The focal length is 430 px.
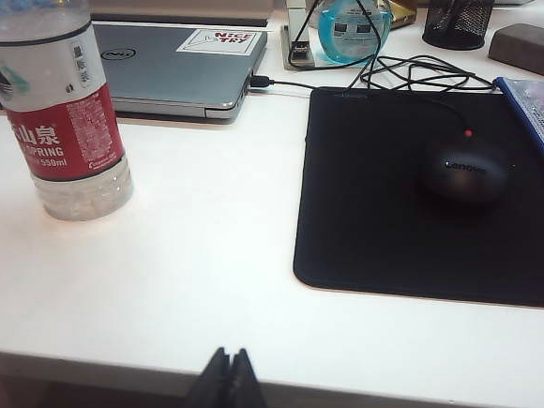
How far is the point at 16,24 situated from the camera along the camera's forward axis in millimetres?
225

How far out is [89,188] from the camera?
0.293 meters

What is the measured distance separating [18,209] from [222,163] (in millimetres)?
156

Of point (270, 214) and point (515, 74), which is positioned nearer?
point (270, 214)

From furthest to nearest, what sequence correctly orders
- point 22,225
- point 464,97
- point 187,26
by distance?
point 187,26 → point 464,97 → point 22,225

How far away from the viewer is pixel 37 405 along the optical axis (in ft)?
0.787

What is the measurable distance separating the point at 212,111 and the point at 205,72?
0.260ft

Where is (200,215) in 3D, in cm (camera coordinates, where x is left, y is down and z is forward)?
(5.2, 0.8, 30.9)

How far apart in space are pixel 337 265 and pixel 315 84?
0.284m

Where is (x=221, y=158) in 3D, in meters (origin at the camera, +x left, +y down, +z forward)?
(0.043, -0.039, 0.367)

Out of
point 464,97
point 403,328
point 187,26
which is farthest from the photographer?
point 187,26

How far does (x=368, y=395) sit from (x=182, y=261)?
0.443 feet

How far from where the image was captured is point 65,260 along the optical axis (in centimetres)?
27.5

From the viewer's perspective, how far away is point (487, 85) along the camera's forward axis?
0.481 metres

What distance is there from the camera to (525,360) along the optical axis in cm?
21.7

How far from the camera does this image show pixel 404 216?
30.1cm

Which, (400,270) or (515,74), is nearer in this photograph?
(400,270)

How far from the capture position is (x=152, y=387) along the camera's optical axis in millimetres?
223

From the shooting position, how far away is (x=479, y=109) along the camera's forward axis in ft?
1.405

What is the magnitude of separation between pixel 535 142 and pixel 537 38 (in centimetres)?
22.1

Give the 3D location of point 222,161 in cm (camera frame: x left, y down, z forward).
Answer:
(4.2, -3.6, 36.3)

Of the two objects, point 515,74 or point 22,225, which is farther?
point 515,74

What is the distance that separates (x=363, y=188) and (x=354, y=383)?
15.8 centimetres
